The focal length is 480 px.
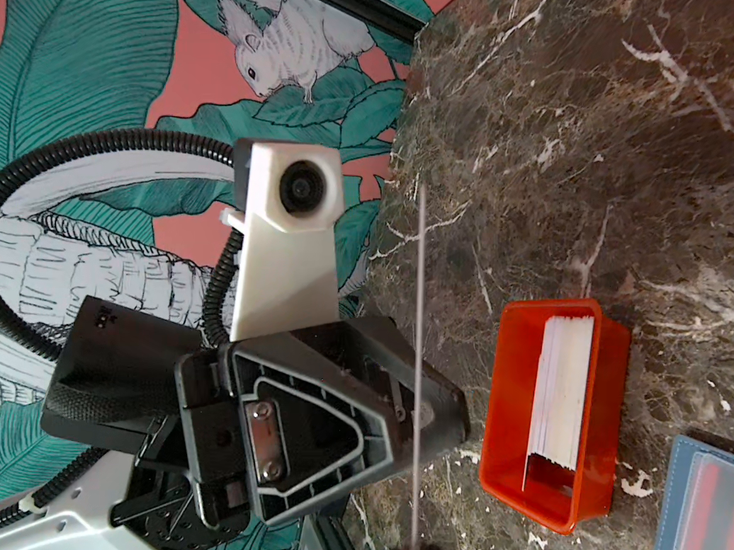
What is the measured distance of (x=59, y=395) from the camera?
22.8 centimetres

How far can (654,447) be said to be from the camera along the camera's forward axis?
0.862ft

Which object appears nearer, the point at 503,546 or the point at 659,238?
the point at 659,238

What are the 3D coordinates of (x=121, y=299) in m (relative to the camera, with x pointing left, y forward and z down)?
(0.355, 0.732, 0.036)

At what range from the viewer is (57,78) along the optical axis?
695 millimetres

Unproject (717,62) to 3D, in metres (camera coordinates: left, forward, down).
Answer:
(-0.215, 0.280, -0.121)

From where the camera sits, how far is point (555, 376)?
0.294 meters

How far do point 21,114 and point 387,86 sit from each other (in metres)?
0.525

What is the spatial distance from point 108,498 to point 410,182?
0.512 meters

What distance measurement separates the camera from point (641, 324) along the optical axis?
29.0 centimetres

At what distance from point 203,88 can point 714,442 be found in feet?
2.468

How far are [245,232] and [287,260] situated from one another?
2.2 cm

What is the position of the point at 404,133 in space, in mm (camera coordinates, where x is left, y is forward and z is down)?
(-62, 750, -203)

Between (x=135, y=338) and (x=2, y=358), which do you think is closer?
(x=135, y=338)

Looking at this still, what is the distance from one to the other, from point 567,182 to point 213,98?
1.871ft

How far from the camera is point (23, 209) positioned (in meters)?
0.688

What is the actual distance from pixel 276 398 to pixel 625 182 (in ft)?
0.922

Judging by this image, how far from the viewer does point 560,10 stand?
440 millimetres

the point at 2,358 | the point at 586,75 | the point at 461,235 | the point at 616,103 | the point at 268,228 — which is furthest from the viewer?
the point at 2,358

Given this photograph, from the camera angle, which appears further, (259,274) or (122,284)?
(122,284)

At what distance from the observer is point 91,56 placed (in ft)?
2.315

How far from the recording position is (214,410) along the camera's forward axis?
7.54 inches

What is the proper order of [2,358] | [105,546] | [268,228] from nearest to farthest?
[268,228]
[105,546]
[2,358]
